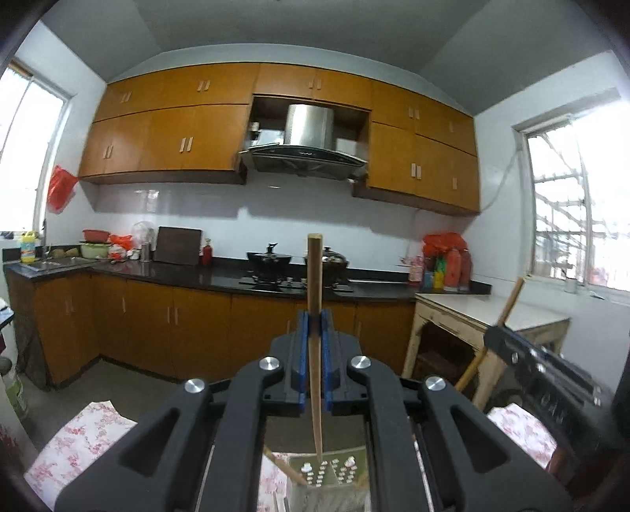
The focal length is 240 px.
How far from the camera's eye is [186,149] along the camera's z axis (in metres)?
1.429

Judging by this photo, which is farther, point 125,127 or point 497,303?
point 125,127

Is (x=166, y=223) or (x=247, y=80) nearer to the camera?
(x=247, y=80)

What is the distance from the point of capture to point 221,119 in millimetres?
1442

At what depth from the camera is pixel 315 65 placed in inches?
63.15

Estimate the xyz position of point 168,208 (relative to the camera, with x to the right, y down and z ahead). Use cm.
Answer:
(-125.6, -42.4, 178.9)

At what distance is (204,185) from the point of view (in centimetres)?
182.4

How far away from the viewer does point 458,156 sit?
1703 millimetres

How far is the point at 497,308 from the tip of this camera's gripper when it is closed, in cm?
143.4

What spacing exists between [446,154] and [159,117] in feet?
7.705

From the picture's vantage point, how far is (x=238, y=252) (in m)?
1.882

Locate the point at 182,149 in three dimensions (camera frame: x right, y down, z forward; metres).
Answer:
(-0.940, -0.771, 1.424)

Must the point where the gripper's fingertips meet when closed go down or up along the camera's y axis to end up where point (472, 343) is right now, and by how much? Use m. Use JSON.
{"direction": "down", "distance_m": 0.353}

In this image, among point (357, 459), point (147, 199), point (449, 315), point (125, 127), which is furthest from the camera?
point (147, 199)

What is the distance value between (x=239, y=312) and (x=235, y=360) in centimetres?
33.5

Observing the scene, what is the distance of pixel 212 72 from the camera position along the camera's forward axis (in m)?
1.389

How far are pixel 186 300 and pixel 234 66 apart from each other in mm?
1788

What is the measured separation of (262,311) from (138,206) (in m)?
1.551

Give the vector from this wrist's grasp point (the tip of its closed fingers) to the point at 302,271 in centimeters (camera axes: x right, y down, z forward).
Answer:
(-9.0, 7.5, 167.9)

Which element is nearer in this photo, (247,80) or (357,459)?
(357,459)

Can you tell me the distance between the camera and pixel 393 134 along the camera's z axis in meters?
1.612

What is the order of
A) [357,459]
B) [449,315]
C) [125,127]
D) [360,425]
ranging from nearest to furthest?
[357,459] < [449,315] < [360,425] < [125,127]

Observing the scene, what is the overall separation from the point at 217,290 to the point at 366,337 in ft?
3.166

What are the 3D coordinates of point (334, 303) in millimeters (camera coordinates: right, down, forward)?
(118, 273, 1424)

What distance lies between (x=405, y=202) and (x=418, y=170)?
347mm

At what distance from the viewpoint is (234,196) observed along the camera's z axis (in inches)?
73.28

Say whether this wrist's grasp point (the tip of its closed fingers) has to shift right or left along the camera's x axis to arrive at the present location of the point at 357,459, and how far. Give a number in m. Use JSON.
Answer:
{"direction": "right", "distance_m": 0.067}
